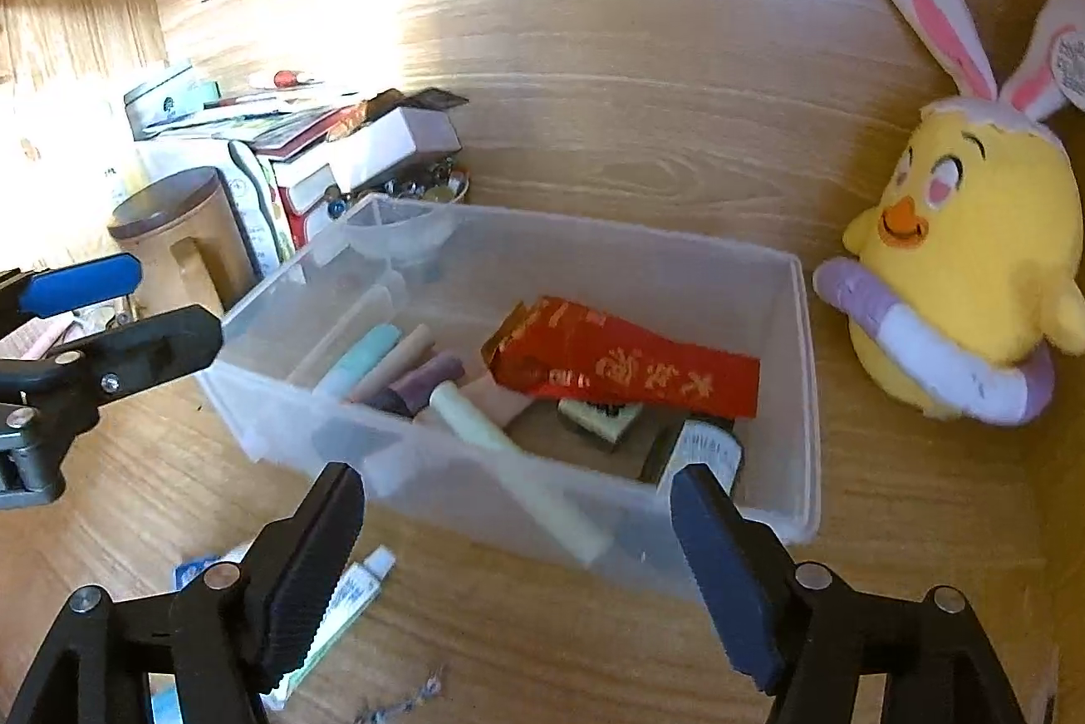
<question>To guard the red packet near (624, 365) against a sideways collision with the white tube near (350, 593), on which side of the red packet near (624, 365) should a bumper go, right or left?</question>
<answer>left</answer>
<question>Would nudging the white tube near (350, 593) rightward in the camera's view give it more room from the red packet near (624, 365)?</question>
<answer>no</answer>
